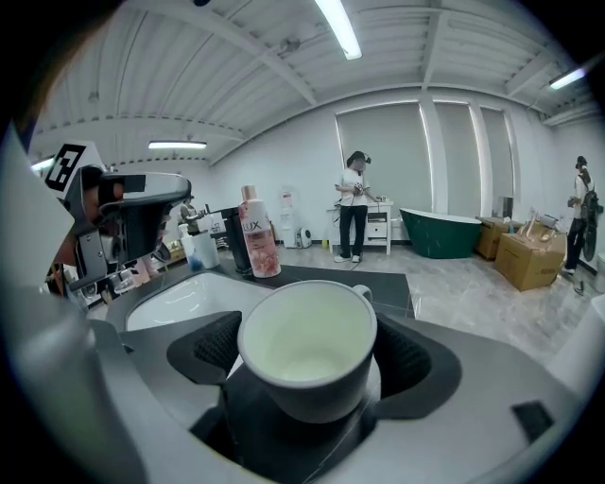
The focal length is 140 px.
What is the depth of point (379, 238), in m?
2.184
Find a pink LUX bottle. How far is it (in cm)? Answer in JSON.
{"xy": [257, 235], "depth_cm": 30.3}
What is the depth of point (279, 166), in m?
3.240
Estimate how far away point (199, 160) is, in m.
3.895
